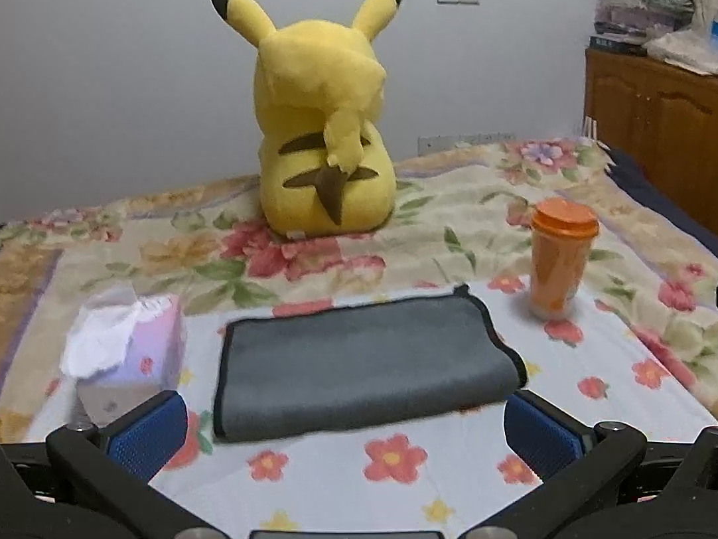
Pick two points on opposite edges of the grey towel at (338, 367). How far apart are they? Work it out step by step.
Physical size ≈ 30.2 cm
Endpoints: (217, 386), (502, 343)
Size in the image = √((502 - 217)² + (386 - 343)²) = 288 px
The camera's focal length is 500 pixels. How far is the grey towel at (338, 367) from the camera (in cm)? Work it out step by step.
Distance from the camera = focal length × physical size / size in the image = 500 × 30.2 / 288 = 52.4 cm
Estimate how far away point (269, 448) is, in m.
0.424
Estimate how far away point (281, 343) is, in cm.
54.5
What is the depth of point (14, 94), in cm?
144.3
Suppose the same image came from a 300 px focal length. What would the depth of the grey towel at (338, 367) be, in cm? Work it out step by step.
Distance from the camera = focal length × physical size / size in the image = 300 × 30.2 / 288 = 31.5 cm
